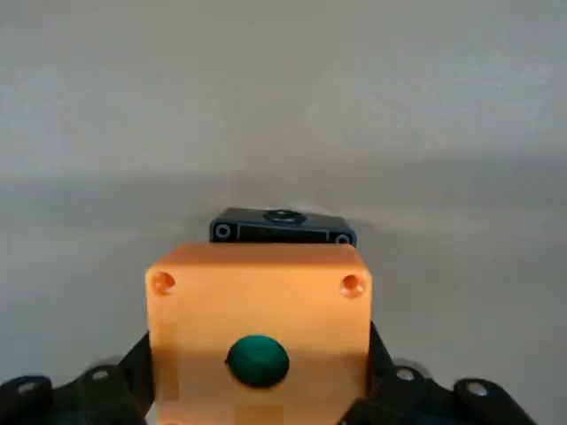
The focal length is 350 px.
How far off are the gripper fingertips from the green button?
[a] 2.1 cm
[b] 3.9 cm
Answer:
[b] 3.9 cm
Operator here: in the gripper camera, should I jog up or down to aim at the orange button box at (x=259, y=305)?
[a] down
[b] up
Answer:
[b] up
